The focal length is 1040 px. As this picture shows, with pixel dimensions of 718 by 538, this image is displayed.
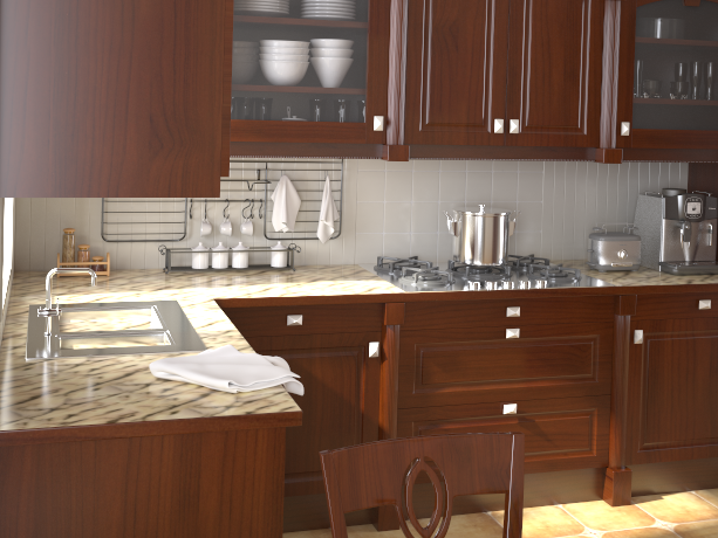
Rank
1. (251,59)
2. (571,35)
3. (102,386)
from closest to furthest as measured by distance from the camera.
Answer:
(102,386) < (251,59) < (571,35)

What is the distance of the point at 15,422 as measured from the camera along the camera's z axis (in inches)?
82.5

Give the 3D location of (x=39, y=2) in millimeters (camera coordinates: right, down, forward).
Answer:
(-615, -509, 1952)

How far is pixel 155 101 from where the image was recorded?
2047mm

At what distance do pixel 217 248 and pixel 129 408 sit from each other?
1.69 m

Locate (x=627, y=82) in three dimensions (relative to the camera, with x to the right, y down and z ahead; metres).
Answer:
(1.02, -0.70, 3.85)

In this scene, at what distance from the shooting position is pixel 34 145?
200 centimetres

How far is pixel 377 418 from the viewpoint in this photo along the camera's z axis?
11.9 ft

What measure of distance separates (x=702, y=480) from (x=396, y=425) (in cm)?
130

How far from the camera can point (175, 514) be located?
2.18 meters

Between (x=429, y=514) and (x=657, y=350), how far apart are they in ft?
3.41

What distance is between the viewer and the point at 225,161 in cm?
211

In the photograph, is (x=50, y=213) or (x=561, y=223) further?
(x=561, y=223)

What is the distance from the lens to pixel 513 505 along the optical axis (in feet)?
5.51

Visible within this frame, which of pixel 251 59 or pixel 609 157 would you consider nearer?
pixel 251 59

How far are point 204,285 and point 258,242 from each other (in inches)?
18.9

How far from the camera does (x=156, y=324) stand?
3088 millimetres

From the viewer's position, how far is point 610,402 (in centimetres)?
390

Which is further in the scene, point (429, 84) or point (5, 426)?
point (429, 84)

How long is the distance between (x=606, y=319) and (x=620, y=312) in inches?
2.4

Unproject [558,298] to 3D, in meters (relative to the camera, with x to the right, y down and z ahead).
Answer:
(0.72, 0.11, 3.77)

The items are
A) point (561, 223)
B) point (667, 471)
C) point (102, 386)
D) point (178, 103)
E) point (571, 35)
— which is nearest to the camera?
point (178, 103)

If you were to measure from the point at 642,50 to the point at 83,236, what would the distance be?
2.20m
